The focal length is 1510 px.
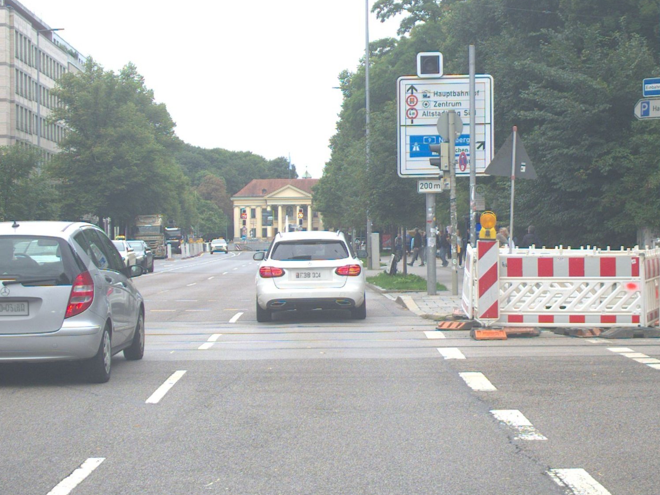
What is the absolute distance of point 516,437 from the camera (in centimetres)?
1112

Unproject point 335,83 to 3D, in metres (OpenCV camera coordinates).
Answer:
(0.14, -3.95, 36.56)

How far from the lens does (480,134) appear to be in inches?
1436

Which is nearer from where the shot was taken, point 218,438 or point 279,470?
point 279,470

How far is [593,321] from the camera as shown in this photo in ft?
64.4

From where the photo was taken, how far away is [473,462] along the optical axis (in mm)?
9747

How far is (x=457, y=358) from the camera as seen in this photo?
56.1ft

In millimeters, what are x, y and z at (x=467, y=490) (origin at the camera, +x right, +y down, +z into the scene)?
(793, 1391, 8703)

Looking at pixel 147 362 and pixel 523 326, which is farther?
pixel 523 326

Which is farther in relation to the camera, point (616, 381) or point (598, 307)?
point (598, 307)

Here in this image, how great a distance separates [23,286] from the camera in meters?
13.6

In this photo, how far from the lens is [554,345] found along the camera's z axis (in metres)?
19.0

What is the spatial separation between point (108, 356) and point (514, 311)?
277 inches

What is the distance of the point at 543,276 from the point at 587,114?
20.9 metres

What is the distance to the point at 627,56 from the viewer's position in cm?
4073

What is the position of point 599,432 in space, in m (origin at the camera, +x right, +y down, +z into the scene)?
(2.01, 1.37, 11.28)

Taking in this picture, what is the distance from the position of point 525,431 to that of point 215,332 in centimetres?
1164

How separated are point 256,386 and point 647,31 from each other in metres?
31.4

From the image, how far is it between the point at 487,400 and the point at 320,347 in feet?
19.6

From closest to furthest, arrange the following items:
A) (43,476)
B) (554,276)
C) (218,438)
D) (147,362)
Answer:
(43,476)
(218,438)
(147,362)
(554,276)

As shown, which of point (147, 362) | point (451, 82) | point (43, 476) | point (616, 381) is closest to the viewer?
point (43, 476)

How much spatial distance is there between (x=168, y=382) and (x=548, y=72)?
29.9 metres

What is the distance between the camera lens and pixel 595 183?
40.9 m
